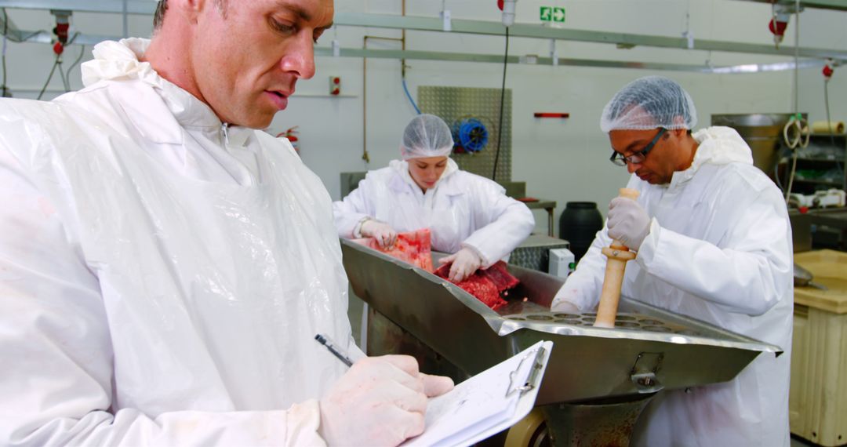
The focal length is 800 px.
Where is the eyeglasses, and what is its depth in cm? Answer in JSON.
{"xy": [637, 155], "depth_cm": 215.2}
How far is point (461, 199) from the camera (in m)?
2.952
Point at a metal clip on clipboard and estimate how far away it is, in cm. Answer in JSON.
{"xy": [532, 375], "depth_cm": 110.3}
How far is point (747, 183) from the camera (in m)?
2.000
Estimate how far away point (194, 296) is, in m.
1.209
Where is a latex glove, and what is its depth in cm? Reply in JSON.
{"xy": [627, 222], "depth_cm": 194.2}
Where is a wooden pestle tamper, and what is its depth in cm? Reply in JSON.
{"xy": [614, 274], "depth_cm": 188.6}
